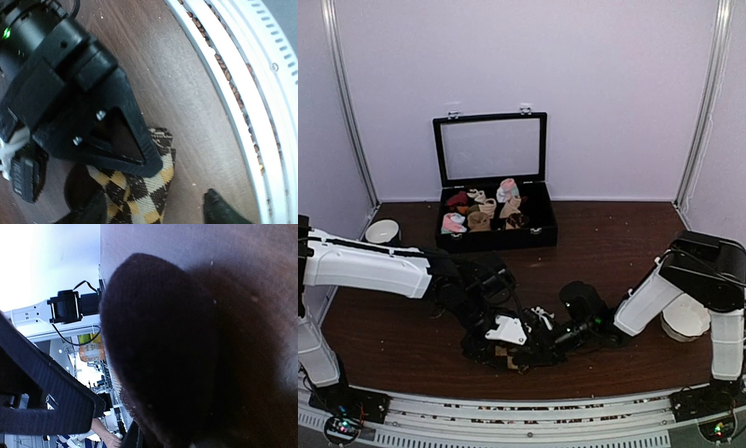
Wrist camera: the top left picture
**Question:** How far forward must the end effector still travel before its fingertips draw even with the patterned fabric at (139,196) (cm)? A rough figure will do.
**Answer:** Around 1 cm.

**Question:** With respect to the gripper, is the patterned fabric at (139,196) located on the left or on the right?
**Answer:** Left.

